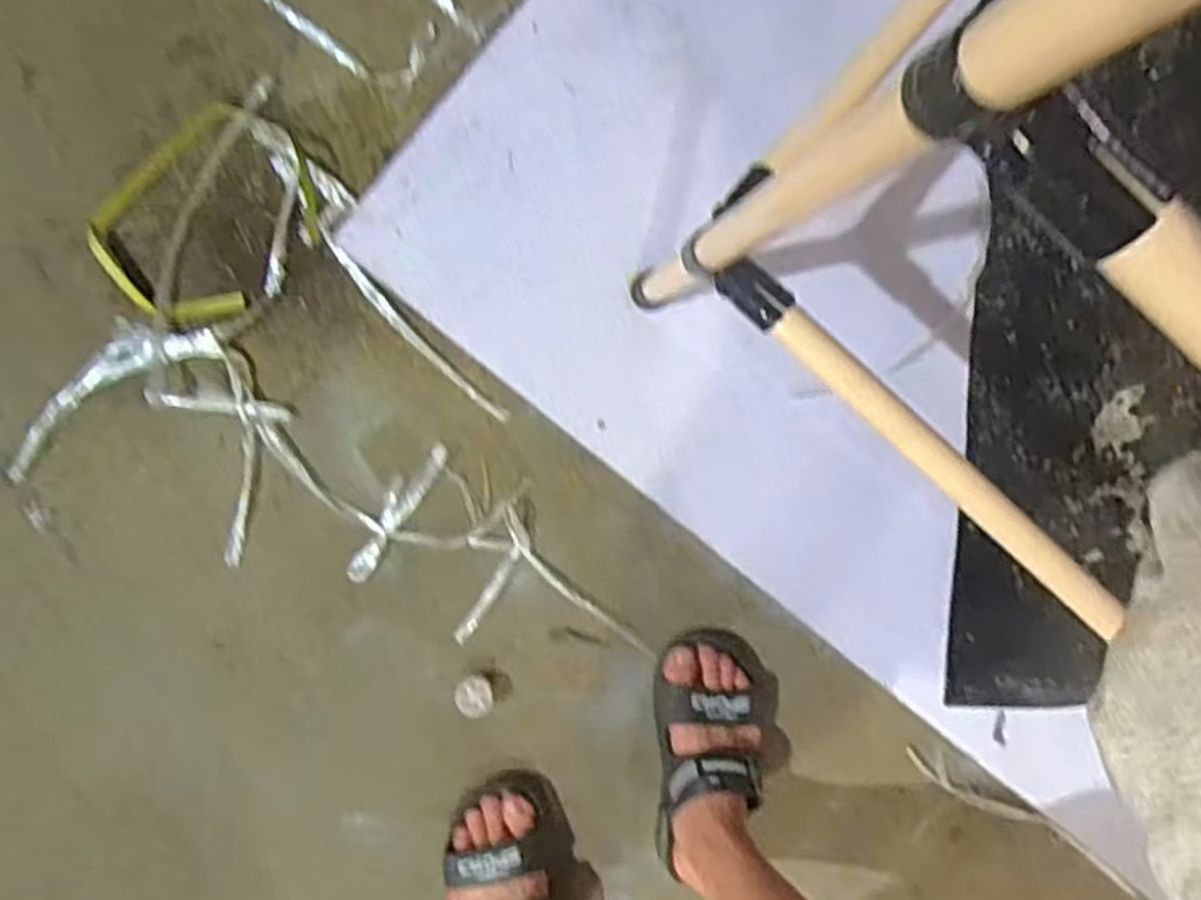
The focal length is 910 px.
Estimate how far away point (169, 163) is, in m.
0.804
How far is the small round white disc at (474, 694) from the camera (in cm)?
88.0
